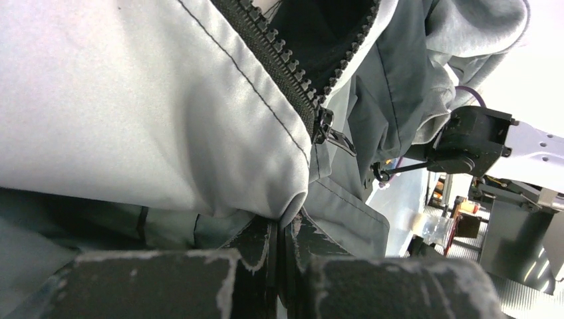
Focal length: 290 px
### Next: the surface at (498,125) or the slider located at (324,126), which is closer to the camera?
The slider located at (324,126).

### I want to know how far the surface at (74,104) is from the camera.
75 mm.

### Estimate how far from the lens the surface at (243,193) is.
98 mm.

### Give me the depth of the surface at (187,197).
103 mm.

### What's the depth of the surface at (135,160) in this frame?
88 mm.

### Based on this photo, what's the distance between the surface at (70,125) and the slider located at (324,126)?
74 mm.

### What's the distance from my viewpoint to the surface at (70,125)?
76 mm.

### What's the range from the camera to the surface at (171,96)?
84 mm.

